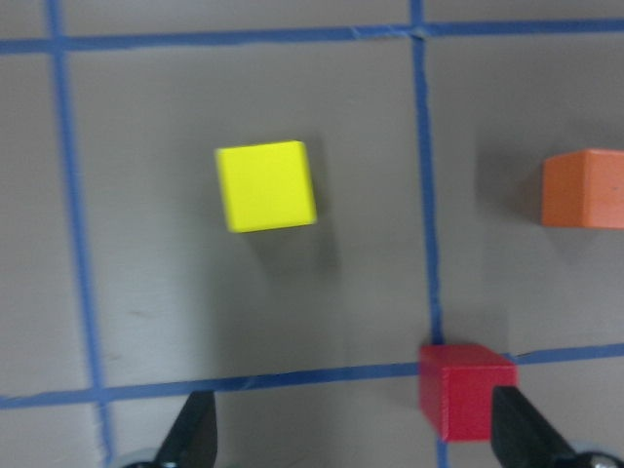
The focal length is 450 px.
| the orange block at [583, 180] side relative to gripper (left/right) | right |
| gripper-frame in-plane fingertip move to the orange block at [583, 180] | right: 15.5 cm / up: 7.7 cm |
